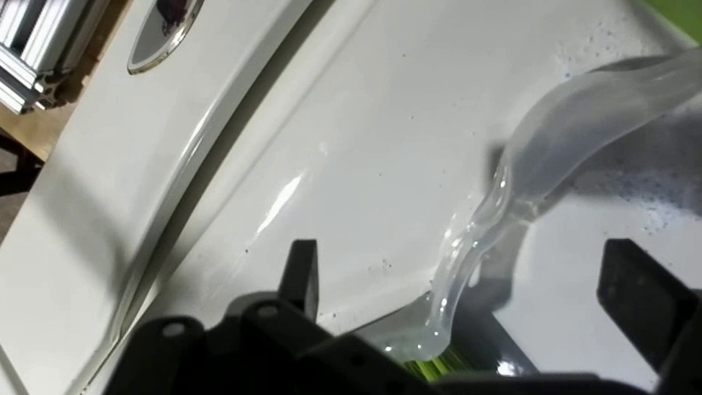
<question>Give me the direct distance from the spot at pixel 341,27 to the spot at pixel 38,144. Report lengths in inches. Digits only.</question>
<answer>11.7</answer>
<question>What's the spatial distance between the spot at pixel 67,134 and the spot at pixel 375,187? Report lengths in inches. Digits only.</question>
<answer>8.8</answer>
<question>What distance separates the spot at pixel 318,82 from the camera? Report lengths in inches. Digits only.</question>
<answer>9.0</answer>
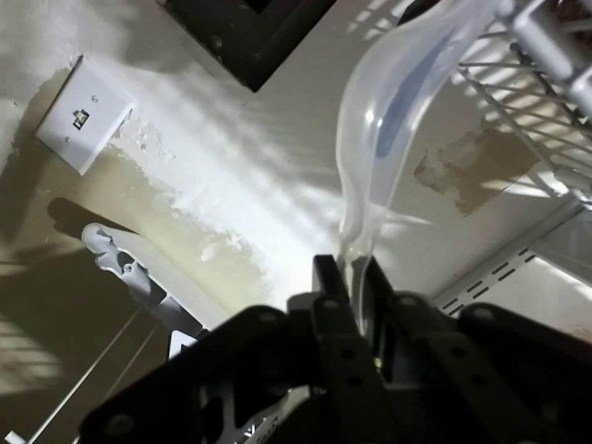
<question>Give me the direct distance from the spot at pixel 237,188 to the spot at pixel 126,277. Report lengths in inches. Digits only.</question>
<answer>6.0</answer>
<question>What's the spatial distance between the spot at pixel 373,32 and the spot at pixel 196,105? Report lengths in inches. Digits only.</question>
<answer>7.4</answer>
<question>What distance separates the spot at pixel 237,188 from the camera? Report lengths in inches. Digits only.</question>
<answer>19.6</answer>
